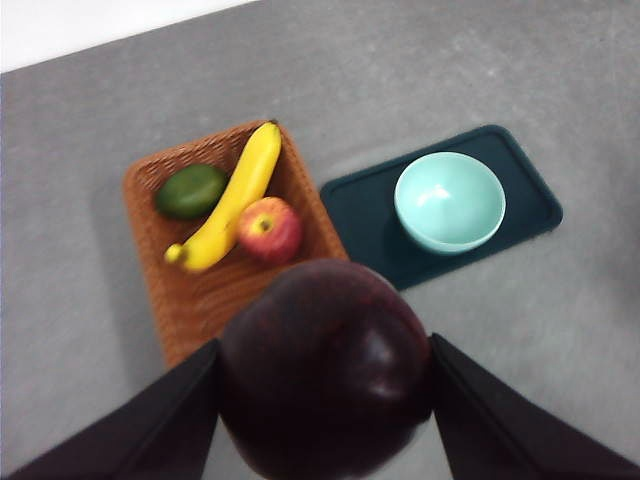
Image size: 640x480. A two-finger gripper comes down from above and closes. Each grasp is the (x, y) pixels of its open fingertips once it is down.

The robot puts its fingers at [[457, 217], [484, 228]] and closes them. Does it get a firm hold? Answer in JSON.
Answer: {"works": false, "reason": "too_narrow"}

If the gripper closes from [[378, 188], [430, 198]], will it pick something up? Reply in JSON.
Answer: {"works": true}

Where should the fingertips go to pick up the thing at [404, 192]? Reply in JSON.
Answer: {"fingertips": [[440, 210], [501, 236]]}

